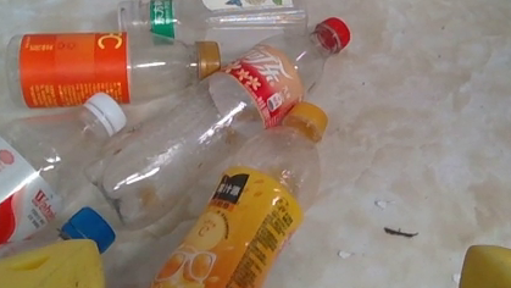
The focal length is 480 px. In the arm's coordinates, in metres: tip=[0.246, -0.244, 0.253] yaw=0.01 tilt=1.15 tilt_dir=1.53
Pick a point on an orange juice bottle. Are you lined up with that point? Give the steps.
Orange juice bottle: pixel (216, 265)
Where the gripper would land if lowered vertically: below the image
Gap right in the image ≈ -0.014 m
Gap up in the image ≈ 0.062 m
Image right, in the arm's axes = (cos(yaw), sin(yaw)) = (cos(0.01), sin(0.01)) = (1.000, 0.010)
Image up, in the arm's axes = (-sin(yaw), cos(yaw)) = (-0.010, 1.000)
Move = gap right · image right + gap up · image up = -0.014 · (1.000, 0.010) + 0.062 · (-0.010, 1.000) = (-0.015, 0.062) m
Goal = tip + move = (0.246, -0.244) + (-0.015, 0.062) = (0.231, -0.182) m
Distance to move = √((-0.015)² + 0.062²) = 0.064 m
Lined up (within 0.02 m)? 0.064 ≥ 0.02, so no
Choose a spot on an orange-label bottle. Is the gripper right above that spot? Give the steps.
Orange-label bottle: pixel (79, 66)
Where the gripper would land if lowered vertically: below the image
Gap right in the image ≈ -0.128 m
Gap up in the image ≈ 0.203 m
Image right, in the arm's axes = (cos(yaw), sin(yaw)) = (cos(0.01), sin(0.01)) = (1.000, 0.010)
Image up, in the arm's axes = (-sin(yaw), cos(yaw)) = (-0.010, 1.000)
Move = gap right · image right + gap up · image up = -0.128 · (1.000, 0.010) + 0.203 · (-0.010, 1.000) = (-0.130, 0.202) m
Goal = tip + move = (0.246, -0.244) + (-0.130, 0.202) = (0.116, -0.042) m
Distance to move = √((-0.130)² + 0.202²) = 0.240 m
Lined up (within 0.02 m)? 0.240 ≥ 0.02, so no
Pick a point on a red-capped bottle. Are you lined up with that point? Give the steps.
Red-capped bottle: pixel (262, 82)
Where the gripper would land if lowered vertically: below the image
Gap right in the image ≈ 0.007 m
Gap up in the image ≈ 0.196 m
Image right, in the arm's axes = (cos(yaw), sin(yaw)) = (cos(0.01), sin(0.01)) = (1.000, 0.010)
Image up, in the arm's axes = (-sin(yaw), cos(yaw)) = (-0.010, 1.000)
Move = gap right · image right + gap up · image up = 0.007 · (1.000, 0.010) + 0.196 · (-0.010, 1.000) = (0.005, 0.196) m
Goal = tip + move = (0.246, -0.244) + (0.005, 0.196) = (0.251, -0.048) m
Distance to move = √(0.005² + 0.196²) = 0.196 m
Lined up (within 0.02 m)? 0.196 ≥ 0.02, so no
